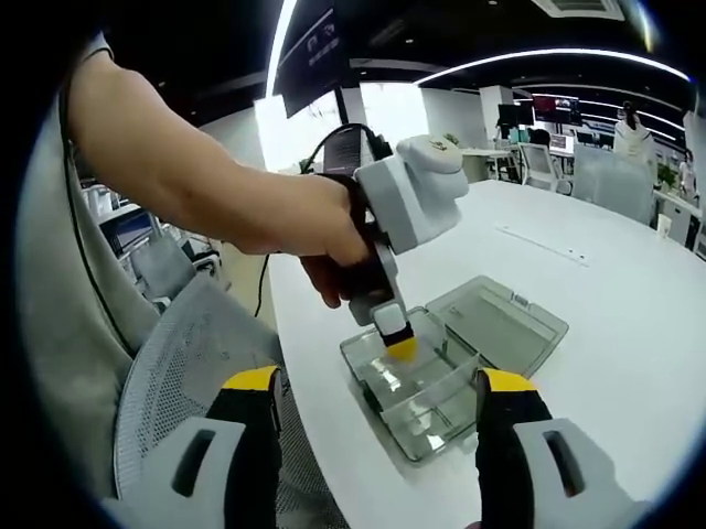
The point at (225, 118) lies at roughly 115.1 in from the camera.
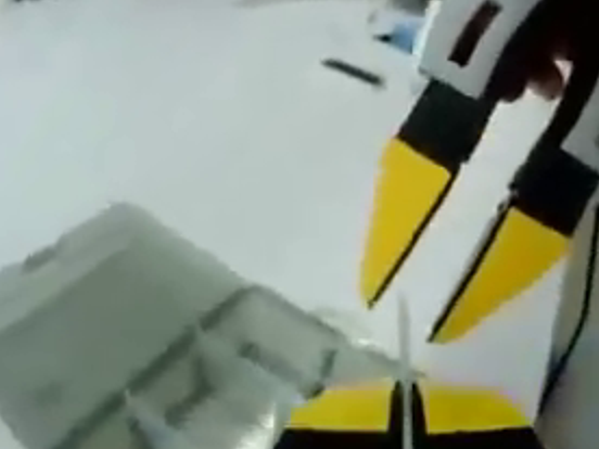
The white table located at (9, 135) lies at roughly 17.0 in from the camera.
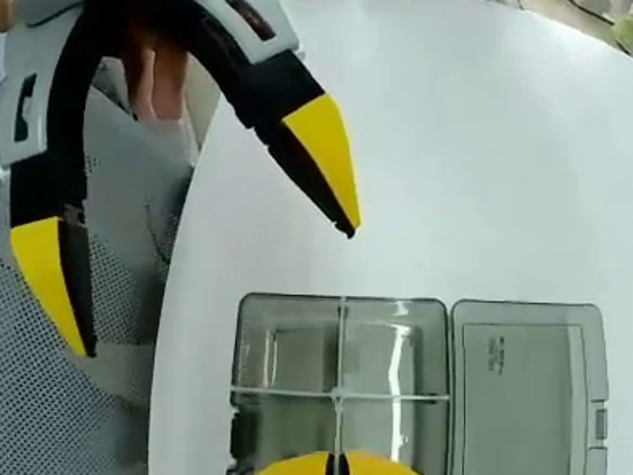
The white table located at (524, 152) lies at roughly 11.4 in from the camera.
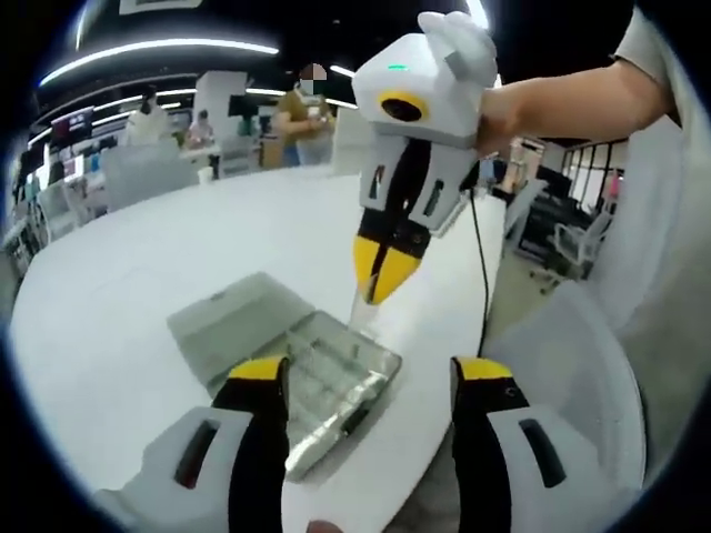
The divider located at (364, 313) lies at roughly 7.3 in from the camera.
